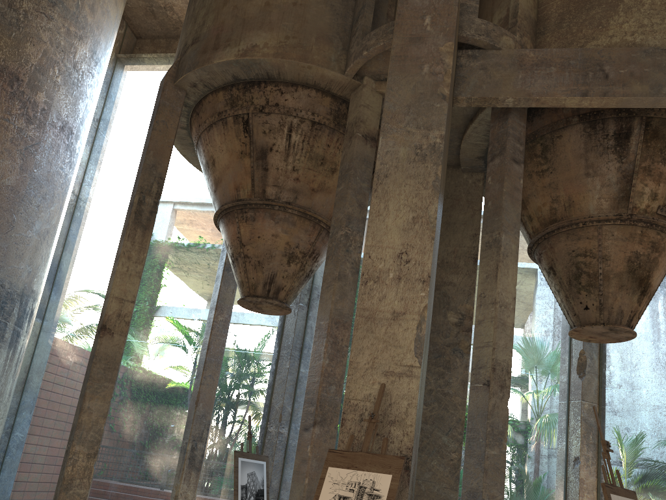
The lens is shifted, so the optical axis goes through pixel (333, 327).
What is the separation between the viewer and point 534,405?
42.0 meters

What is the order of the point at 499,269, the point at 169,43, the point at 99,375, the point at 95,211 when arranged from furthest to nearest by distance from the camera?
the point at 95,211, the point at 169,43, the point at 99,375, the point at 499,269

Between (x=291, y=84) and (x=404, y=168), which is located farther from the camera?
(x=291, y=84)

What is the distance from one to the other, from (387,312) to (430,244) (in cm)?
74

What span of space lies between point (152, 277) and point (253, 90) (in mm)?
38451

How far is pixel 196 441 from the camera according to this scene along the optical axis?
31.6 feet

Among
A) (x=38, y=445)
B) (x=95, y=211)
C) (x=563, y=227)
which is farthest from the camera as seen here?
(x=38, y=445)

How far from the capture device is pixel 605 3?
6.71m

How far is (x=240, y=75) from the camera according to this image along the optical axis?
7691mm

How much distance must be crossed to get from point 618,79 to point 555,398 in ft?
136

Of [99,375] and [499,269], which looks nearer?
[499,269]

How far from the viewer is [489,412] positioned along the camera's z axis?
6026mm

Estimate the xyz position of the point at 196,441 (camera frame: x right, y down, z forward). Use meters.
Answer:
(-2.31, 1.92, 9.63)

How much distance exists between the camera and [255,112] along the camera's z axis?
25.6 feet

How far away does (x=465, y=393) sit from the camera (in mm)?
8229

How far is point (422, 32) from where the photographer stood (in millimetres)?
5818

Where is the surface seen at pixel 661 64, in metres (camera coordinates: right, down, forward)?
(3.57, -2.85, 6.20)

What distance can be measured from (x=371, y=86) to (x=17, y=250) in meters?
5.90

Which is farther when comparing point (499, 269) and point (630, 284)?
point (630, 284)

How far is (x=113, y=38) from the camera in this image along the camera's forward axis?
1132cm

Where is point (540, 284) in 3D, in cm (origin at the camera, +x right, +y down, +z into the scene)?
(1685, -345, 4635)

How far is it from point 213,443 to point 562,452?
23.1 m

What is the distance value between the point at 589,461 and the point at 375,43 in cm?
729
